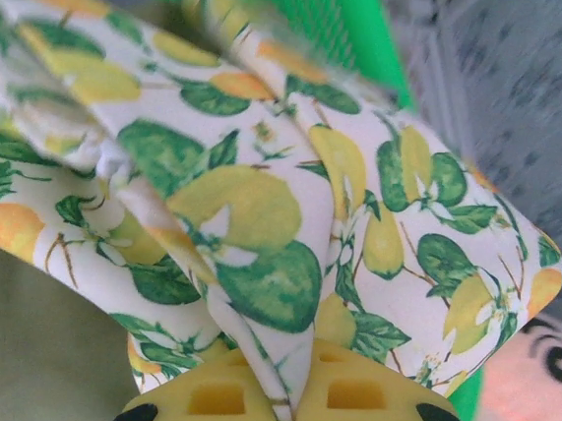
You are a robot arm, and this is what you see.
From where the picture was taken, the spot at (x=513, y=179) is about 0.341 metres away.
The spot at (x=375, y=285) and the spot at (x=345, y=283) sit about 0.009 metres from each other.
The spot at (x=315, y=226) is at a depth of 0.086 metres.
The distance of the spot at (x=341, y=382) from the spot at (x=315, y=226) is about 0.032 metres.
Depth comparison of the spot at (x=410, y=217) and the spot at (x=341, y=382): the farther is the spot at (x=410, y=217).
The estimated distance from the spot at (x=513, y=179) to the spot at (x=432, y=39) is 0.150 metres.
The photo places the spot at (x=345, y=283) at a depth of 0.102 metres.
